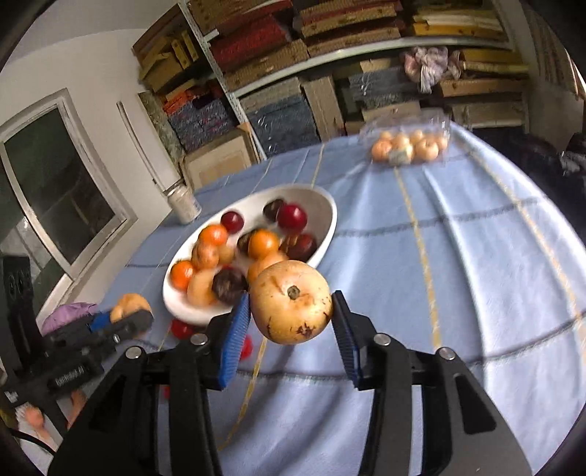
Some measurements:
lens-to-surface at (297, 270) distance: 11.8 cm
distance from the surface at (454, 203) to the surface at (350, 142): 34.7 cm
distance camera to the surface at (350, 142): 50.8 cm
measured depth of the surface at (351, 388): 13.6 cm
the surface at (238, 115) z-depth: 127.0 cm
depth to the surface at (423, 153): 31.8 cm
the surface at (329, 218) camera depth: 25.4 cm
